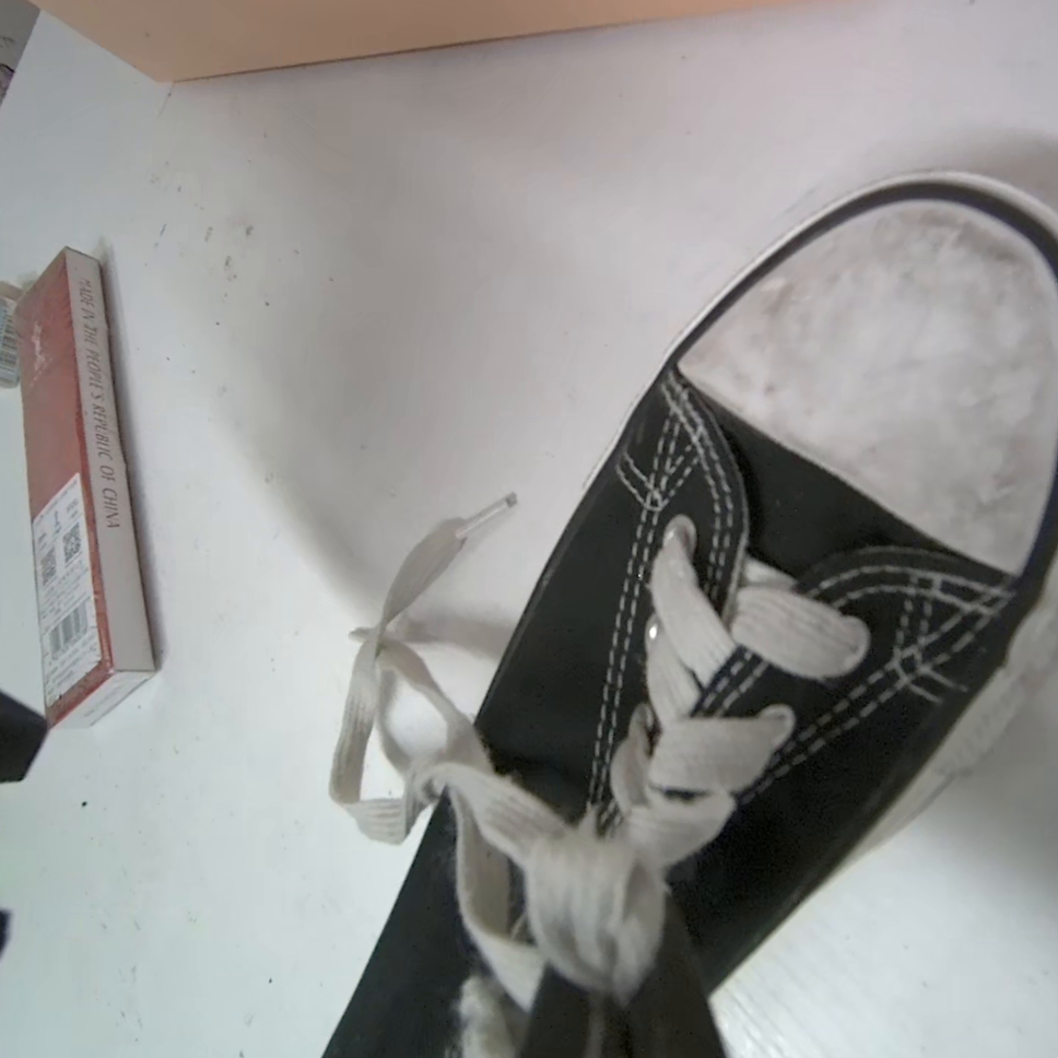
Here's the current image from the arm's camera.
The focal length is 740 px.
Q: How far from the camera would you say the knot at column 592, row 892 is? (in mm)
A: It's about 80 mm away.
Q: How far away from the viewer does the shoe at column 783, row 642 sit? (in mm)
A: 113 mm from the camera.
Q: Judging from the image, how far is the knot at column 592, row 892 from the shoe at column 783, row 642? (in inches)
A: It's about 2 in.
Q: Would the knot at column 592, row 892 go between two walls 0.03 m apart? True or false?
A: true
